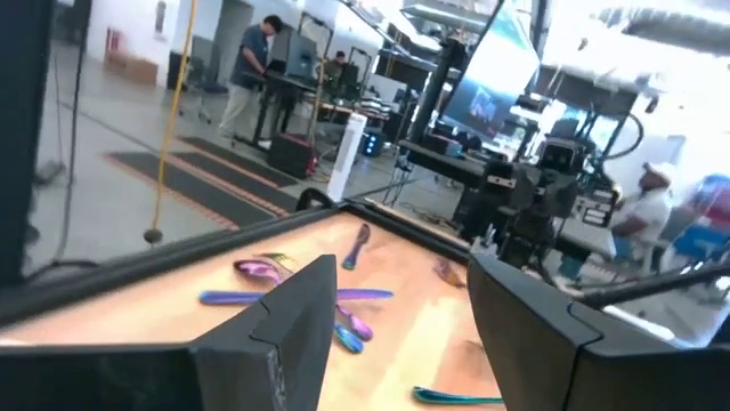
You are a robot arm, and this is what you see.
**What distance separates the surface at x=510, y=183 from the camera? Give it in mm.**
576 mm.

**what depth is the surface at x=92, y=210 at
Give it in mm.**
1716 mm.

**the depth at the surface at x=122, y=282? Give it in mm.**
340 mm.

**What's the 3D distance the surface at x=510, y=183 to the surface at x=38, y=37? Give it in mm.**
937 mm.

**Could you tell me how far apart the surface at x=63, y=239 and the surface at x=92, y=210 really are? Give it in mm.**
284 mm.

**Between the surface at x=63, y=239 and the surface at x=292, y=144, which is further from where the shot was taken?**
The surface at x=292, y=144.

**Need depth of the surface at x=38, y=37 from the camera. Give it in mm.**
725 mm.

